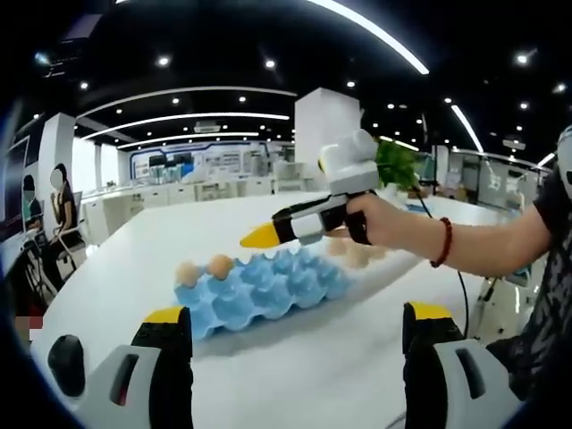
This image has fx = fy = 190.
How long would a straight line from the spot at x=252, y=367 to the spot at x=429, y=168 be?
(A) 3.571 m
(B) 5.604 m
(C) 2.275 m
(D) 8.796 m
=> (C) 2.275 m
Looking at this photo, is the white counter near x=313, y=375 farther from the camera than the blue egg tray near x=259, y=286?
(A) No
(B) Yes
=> (A) No
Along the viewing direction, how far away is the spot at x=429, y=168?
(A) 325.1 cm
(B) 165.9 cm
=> (B) 165.9 cm
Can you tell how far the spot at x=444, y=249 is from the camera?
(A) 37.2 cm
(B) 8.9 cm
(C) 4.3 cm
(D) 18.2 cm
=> (D) 18.2 cm
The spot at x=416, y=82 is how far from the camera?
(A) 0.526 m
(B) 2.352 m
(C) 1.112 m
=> (B) 2.352 m
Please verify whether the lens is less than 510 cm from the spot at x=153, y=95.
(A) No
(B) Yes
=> (B) Yes
